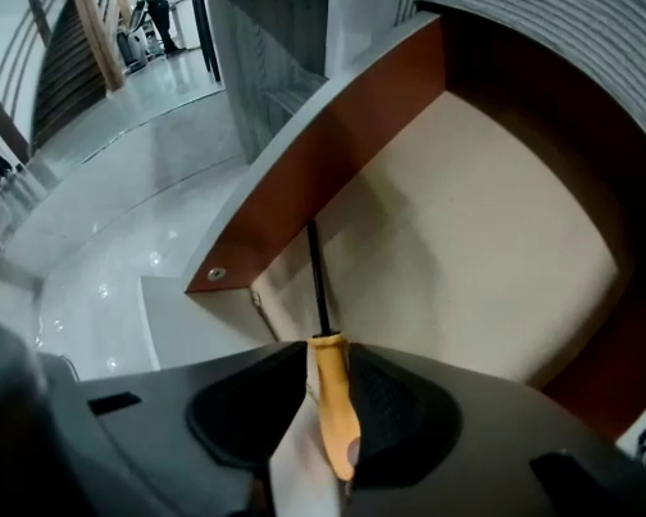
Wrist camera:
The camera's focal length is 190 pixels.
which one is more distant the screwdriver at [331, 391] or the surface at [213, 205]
surface at [213, 205]

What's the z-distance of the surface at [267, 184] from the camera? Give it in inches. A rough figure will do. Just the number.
3

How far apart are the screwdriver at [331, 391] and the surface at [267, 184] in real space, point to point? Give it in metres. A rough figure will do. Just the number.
0.12

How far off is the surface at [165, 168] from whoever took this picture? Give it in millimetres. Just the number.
592

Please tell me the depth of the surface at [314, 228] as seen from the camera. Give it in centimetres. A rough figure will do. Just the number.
12

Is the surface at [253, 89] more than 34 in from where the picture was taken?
No

